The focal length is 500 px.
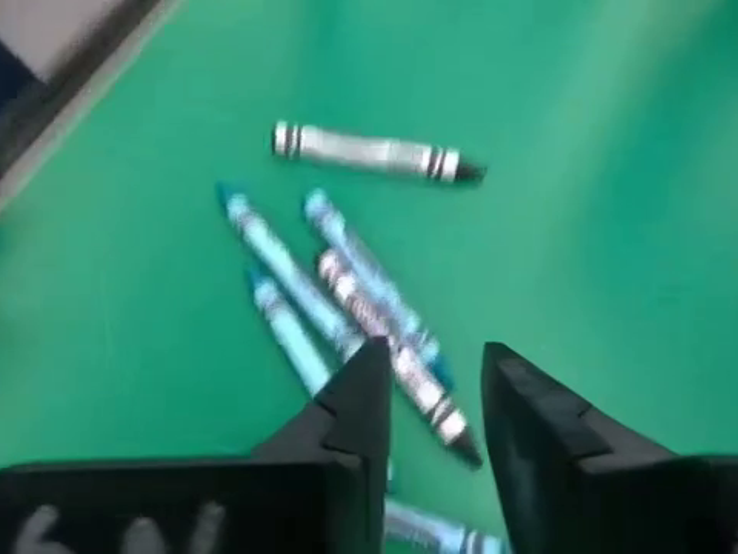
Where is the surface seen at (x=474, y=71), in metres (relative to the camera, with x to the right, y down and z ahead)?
(0.053, -0.103, 0.248)

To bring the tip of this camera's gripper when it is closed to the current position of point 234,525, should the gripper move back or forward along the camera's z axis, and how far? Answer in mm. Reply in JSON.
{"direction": "back", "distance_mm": 71}

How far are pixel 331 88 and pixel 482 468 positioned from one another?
0.582 ft

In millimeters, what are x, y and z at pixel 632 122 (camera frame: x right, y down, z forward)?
(131, -77, 240)

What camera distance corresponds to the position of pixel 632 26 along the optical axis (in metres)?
0.274

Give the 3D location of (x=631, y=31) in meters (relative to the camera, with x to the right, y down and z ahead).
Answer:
(0.148, -0.138, 0.272)

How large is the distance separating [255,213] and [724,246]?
20.1 centimetres

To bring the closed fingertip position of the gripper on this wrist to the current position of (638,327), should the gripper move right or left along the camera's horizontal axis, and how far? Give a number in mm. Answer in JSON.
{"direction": "right", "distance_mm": 90}

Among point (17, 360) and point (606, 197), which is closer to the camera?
point (17, 360)

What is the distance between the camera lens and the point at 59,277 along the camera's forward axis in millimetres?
182

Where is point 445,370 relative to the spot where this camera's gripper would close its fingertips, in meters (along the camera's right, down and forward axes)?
(0.011, 0.014, 0.065)

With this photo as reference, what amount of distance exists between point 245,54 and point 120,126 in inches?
2.69

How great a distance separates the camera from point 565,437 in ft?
0.207

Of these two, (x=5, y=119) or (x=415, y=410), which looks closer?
(x=415, y=410)

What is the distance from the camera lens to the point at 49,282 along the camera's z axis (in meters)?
0.181

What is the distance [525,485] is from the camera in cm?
7.6

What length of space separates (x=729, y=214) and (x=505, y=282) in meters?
0.117

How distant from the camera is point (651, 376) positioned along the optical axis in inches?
7.07

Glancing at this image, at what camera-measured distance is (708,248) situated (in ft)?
0.682

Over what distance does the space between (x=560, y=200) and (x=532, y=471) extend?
0.166 metres

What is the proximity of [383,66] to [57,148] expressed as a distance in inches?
5.86

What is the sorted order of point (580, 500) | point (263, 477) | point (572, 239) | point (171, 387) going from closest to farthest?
1. point (263, 477)
2. point (580, 500)
3. point (171, 387)
4. point (572, 239)

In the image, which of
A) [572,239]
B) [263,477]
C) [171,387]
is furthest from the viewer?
[572,239]

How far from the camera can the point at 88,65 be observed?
0.232 meters

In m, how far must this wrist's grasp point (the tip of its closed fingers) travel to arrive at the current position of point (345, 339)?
0.070

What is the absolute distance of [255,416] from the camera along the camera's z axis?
164 mm
